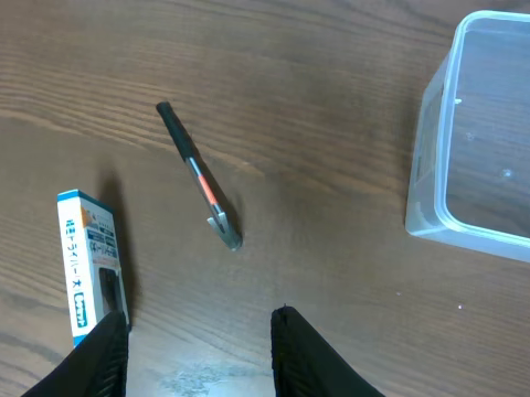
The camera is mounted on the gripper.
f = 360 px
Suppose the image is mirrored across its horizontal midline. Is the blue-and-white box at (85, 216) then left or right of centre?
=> left
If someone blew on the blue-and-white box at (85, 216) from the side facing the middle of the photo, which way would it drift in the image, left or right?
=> left
